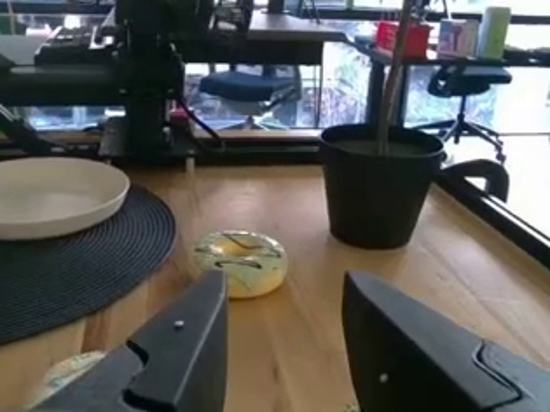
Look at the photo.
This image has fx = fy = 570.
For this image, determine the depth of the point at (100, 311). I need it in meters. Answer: about 0.422 m
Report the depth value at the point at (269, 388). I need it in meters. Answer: about 0.357 m
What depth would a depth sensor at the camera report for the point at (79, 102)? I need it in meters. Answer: about 0.987 m
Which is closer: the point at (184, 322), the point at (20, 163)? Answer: the point at (184, 322)
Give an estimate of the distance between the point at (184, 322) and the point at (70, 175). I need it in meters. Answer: about 0.611 m
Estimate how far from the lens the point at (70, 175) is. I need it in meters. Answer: about 0.646 m
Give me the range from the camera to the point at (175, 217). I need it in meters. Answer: about 0.590 m
